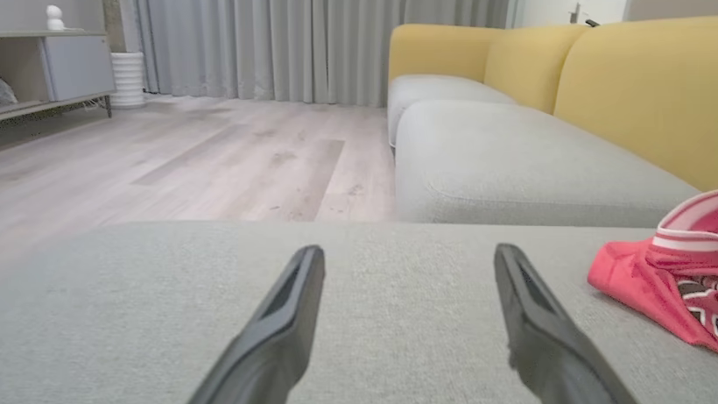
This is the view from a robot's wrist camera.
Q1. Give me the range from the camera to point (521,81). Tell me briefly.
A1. In camera coordinates, point (521,81) has a depth of 77.2 inches.

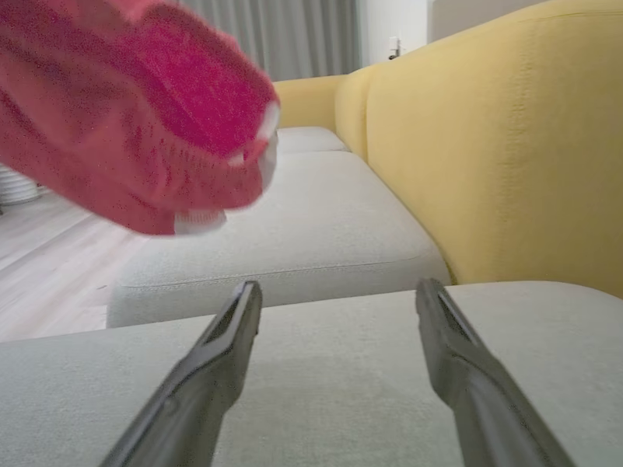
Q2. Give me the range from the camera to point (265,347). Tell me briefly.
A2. In camera coordinates, point (265,347) has a depth of 13.1 inches.

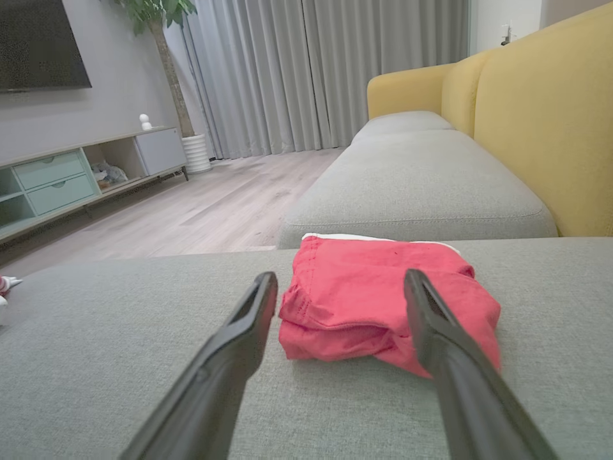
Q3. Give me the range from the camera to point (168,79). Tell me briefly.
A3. In camera coordinates, point (168,79) has a depth of 126.2 inches.

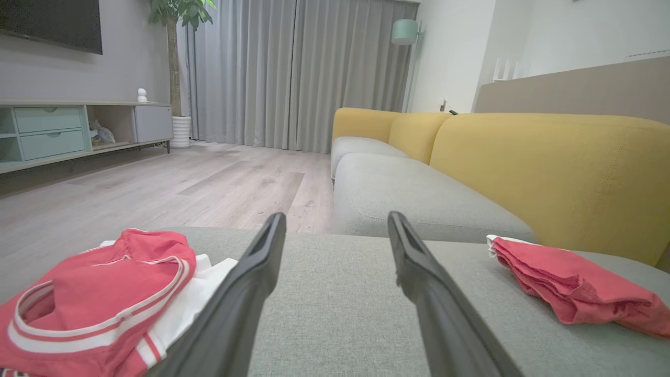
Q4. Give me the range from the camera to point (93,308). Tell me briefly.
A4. In camera coordinates, point (93,308) has a depth of 7.9 inches.

